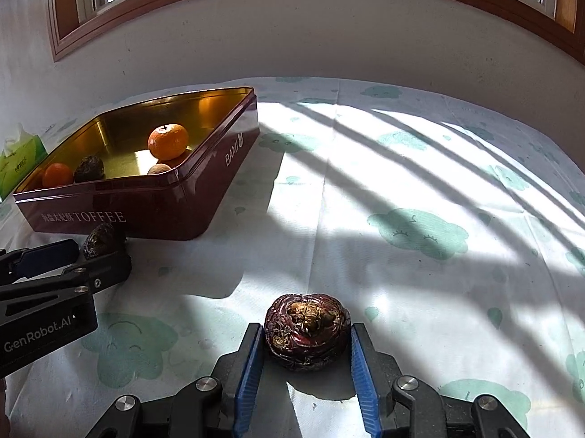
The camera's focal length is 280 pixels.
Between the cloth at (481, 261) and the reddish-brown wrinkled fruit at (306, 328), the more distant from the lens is the cloth.
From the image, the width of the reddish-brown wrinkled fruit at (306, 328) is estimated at 3.5 cm.
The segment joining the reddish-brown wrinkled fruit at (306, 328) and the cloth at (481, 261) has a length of 12.9 cm.
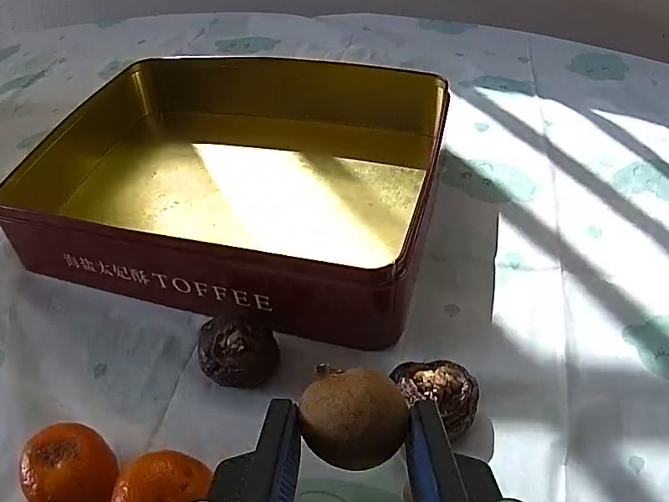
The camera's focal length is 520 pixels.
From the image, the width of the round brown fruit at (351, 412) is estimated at 2.4 cm.
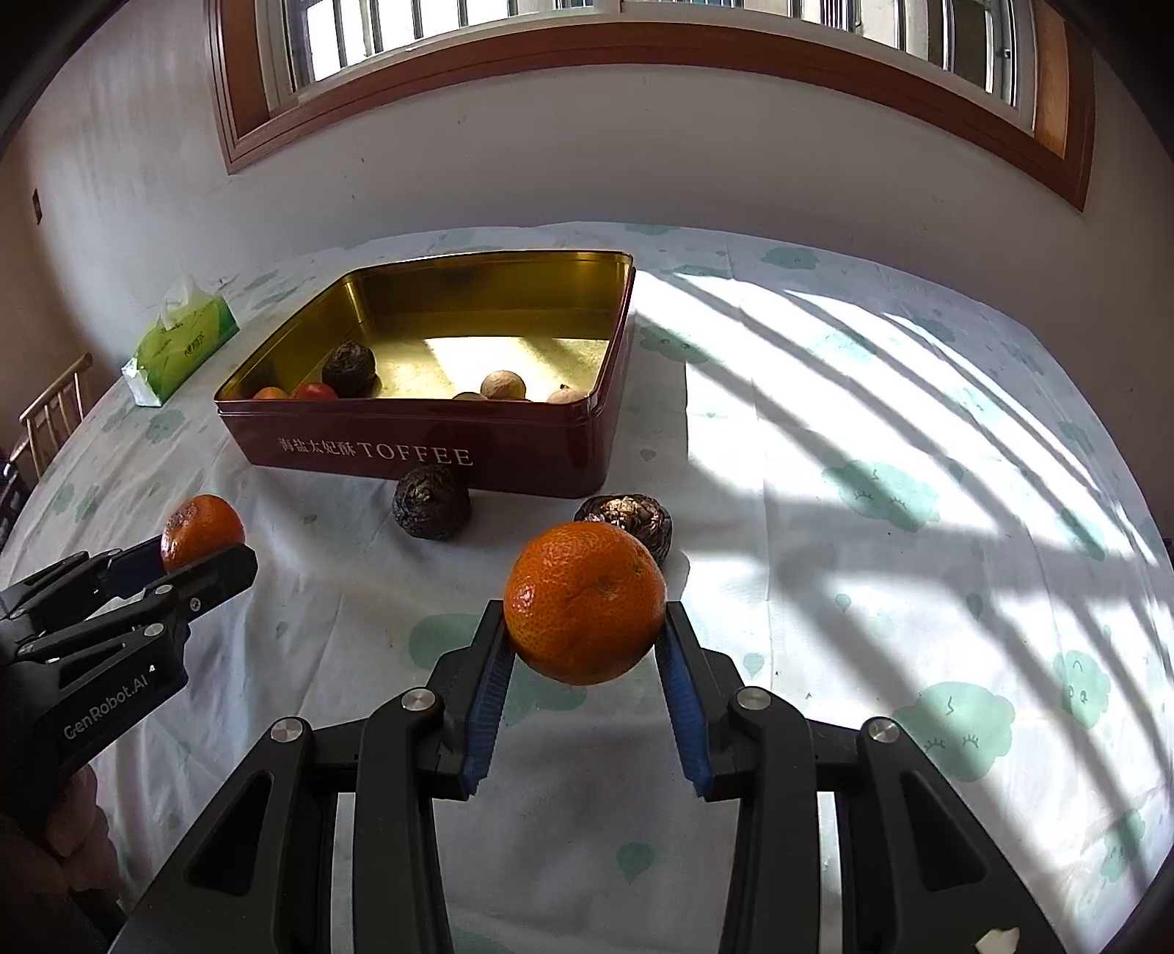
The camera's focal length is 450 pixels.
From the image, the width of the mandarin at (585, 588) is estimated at 3.8 cm.
